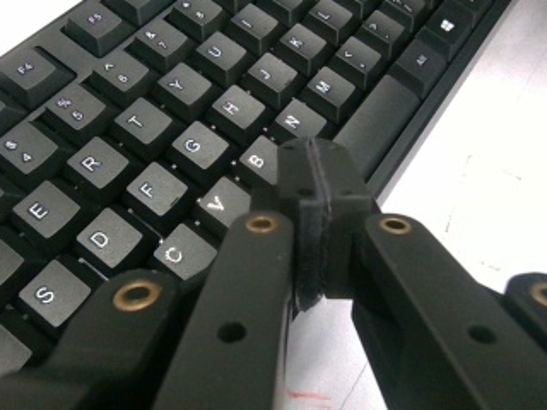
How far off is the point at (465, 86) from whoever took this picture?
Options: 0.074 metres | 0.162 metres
0.162 metres
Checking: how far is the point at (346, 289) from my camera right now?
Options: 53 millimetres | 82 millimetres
82 millimetres
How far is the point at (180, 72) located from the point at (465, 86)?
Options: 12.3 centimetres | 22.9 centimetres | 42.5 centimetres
12.3 centimetres
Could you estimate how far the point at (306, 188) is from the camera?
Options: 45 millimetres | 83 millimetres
83 millimetres
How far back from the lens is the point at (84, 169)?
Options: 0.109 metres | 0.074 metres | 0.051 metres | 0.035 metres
0.109 metres
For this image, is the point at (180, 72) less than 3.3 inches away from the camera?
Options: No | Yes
No
